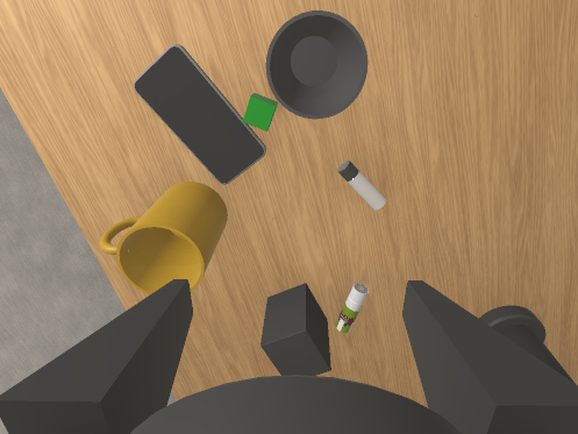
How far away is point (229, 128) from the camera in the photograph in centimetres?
37.2

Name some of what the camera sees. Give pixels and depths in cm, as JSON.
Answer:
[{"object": "cup", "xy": [316, 64], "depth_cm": 34.3}, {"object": "block", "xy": [259, 112], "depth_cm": 34.4}, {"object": "phone", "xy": [199, 114], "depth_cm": 36.7}, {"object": "mug", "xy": [165, 248], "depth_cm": 41.3}, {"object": "battery", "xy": [362, 185], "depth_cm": 38.5}, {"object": "box", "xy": [295, 333], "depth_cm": 39.9}]

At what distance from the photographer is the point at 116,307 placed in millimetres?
848

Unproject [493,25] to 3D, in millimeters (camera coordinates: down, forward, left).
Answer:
(-185, 322, -198)

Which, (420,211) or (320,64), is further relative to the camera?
(420,211)

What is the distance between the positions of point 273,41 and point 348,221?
239 mm

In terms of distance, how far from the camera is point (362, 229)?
0.43 meters

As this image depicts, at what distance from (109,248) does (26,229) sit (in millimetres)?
427

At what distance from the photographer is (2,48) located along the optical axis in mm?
354

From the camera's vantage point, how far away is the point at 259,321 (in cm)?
50.6

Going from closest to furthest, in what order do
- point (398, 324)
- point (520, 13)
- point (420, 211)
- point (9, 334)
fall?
point (520, 13) → point (420, 211) → point (398, 324) → point (9, 334)

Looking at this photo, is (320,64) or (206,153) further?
(206,153)

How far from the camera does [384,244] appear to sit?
43.9 centimetres

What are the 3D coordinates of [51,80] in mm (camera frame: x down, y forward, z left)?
(-145, 366, 253)

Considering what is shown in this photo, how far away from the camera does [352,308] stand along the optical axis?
0.46 m

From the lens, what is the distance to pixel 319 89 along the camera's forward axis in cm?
34.0

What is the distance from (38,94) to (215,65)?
0.650ft

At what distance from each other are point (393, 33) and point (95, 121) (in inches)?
13.02
